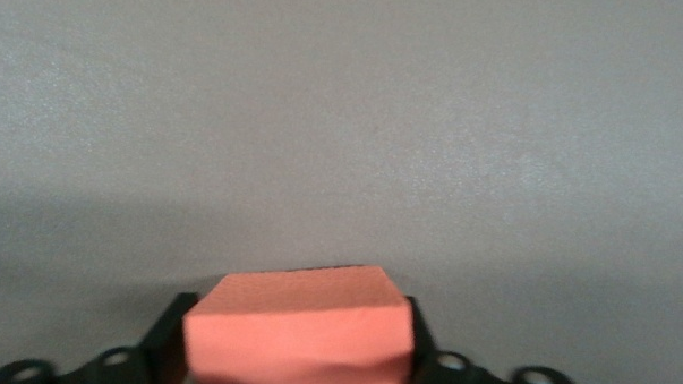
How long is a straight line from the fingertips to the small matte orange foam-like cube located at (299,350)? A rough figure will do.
about 0.05 metres
